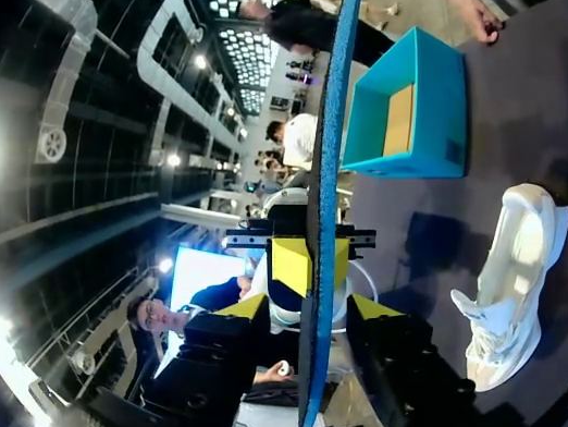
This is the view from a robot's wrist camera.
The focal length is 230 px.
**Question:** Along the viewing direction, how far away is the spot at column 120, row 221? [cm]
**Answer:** That's 482.6 centimeters.

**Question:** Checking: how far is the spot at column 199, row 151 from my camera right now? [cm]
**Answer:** Somewhere near 733.5 centimeters.

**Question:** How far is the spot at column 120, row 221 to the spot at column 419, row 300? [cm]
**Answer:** Somewhere around 634.1 centimeters.

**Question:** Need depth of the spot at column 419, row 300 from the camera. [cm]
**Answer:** Maybe 41.3 centimeters.

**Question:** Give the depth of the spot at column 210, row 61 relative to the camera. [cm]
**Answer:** 599.6 centimeters.

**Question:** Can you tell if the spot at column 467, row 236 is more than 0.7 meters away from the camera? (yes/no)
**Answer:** no

